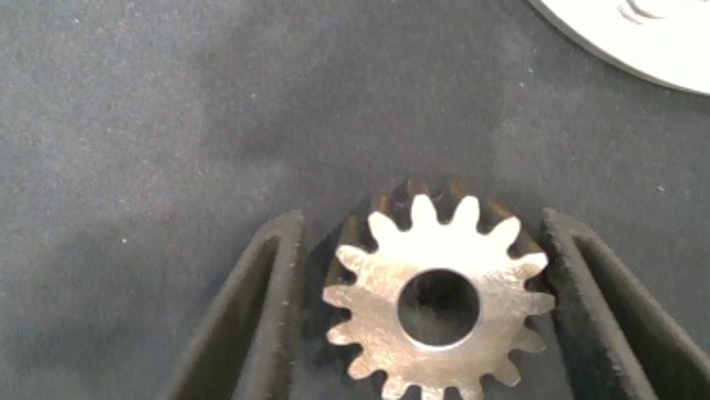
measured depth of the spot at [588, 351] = 8.9 centimeters.
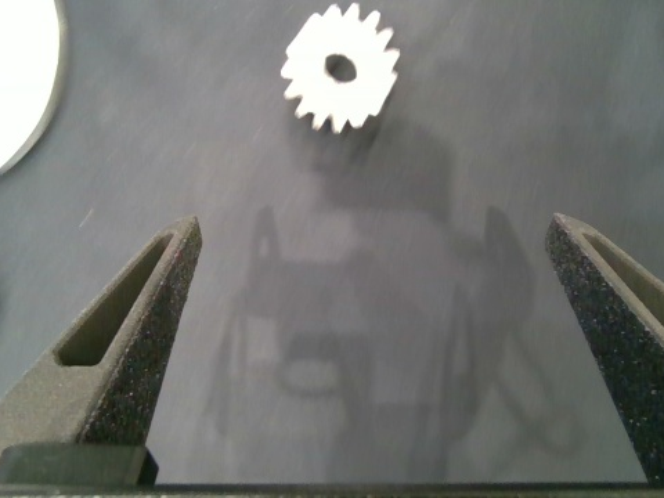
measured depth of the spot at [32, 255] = 23.1 centimeters.
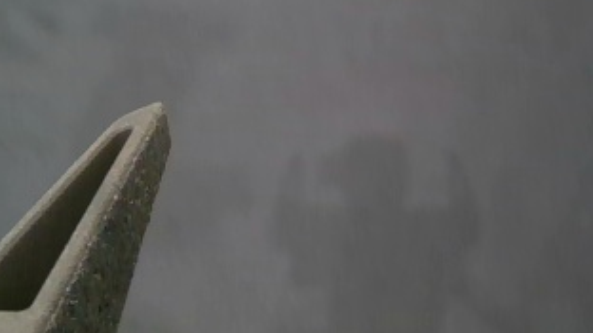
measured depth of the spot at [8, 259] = 8.9 centimeters.
